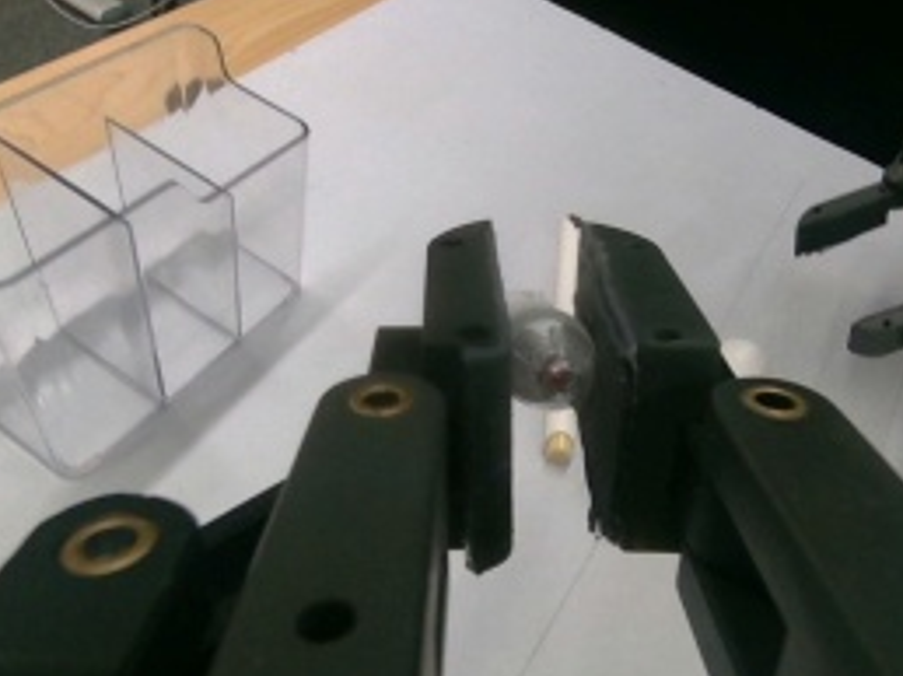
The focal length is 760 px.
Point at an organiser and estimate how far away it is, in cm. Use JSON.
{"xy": [43, 299], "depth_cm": 20.6}
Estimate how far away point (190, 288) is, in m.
0.262
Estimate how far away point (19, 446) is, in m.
0.270
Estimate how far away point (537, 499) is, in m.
0.300
